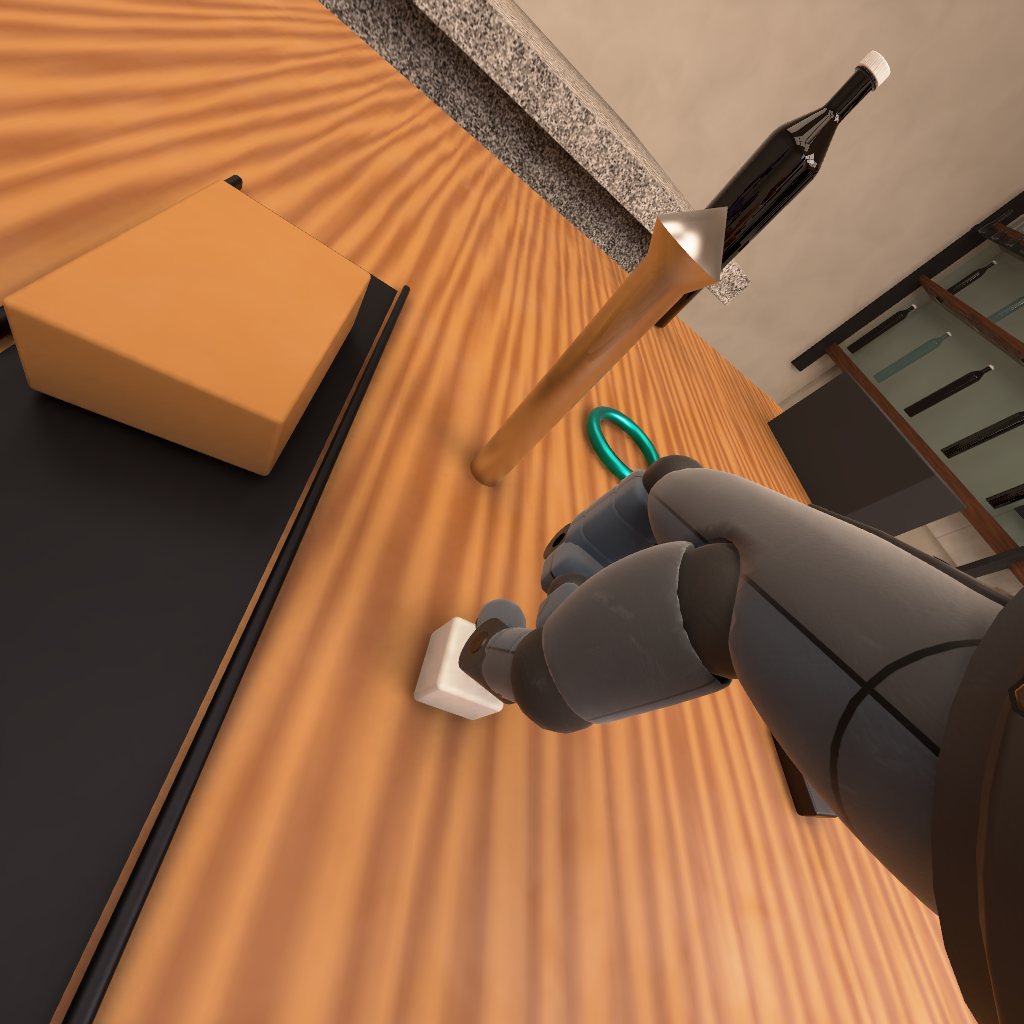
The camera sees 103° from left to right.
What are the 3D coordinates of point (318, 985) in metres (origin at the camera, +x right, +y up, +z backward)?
(-0.048, -0.118, -0.100)

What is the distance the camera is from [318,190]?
289mm

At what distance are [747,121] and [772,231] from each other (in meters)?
0.790

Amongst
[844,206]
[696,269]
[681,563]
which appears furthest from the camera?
[844,206]

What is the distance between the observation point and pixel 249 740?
0.117 metres

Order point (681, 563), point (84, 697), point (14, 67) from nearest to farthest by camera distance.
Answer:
point (681, 563) → point (84, 697) → point (14, 67)

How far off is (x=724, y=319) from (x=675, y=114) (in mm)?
1618

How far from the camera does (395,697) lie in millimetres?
145

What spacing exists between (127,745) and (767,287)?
4.594m

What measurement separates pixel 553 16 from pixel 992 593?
12.373ft

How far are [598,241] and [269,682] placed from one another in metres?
1.318

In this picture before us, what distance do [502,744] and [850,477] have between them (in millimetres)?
720

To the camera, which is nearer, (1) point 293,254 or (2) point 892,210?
(1) point 293,254

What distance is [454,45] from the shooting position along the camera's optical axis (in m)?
0.852

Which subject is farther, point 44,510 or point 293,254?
point 293,254

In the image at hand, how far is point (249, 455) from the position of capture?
147 mm

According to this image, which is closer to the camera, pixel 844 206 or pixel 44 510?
pixel 44 510

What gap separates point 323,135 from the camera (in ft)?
1.106

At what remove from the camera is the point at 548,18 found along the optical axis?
2.403 metres

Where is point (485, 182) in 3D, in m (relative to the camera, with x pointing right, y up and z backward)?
(-0.035, 0.435, -0.534)

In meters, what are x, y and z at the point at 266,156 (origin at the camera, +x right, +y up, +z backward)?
(-0.166, 0.240, -0.273)

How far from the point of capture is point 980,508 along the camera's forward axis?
2.578 metres

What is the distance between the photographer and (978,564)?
2.422 meters
